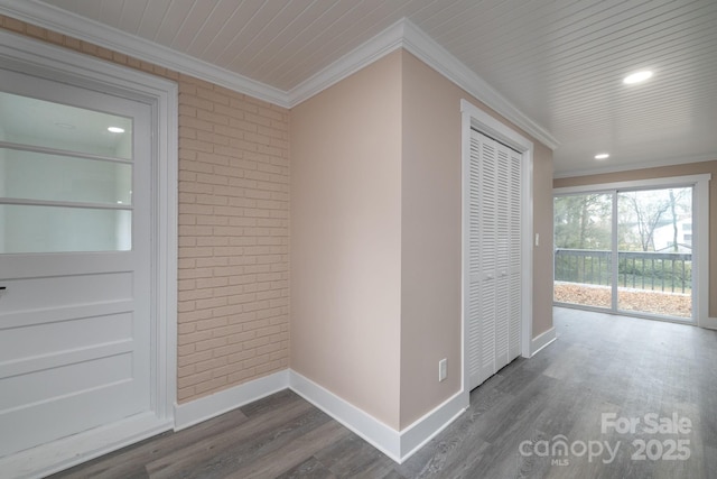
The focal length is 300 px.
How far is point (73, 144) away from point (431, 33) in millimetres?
2292

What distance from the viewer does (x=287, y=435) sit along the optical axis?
1.97 m

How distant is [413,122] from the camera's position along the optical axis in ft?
6.02

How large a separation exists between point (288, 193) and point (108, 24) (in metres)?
1.50

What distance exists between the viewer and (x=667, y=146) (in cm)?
396

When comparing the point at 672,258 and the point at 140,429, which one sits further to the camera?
the point at 672,258

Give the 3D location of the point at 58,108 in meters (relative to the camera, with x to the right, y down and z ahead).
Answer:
(-1.81, -0.79, 1.81)

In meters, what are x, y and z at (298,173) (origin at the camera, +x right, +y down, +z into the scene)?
(-0.51, -0.56, 2.55)

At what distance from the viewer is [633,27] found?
1.72 metres

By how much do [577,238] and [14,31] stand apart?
7169mm

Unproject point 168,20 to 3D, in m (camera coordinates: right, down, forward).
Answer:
(-1.09, -1.25, 1.71)

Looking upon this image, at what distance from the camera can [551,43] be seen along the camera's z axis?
1.87 m

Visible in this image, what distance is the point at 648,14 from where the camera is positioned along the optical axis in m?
1.62

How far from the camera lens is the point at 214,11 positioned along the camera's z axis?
1.64 meters

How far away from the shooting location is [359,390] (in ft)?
6.64

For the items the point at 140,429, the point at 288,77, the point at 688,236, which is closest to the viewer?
the point at 140,429

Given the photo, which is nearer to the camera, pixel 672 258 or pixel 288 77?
pixel 288 77

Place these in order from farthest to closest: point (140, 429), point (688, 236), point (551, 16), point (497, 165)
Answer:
point (688, 236)
point (497, 165)
point (140, 429)
point (551, 16)

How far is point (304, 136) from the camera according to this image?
98.3 inches

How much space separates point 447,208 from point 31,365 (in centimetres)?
268

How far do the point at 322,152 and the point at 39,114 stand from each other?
1686 mm

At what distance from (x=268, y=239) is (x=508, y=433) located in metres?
2.25

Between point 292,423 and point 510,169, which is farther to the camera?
point 510,169
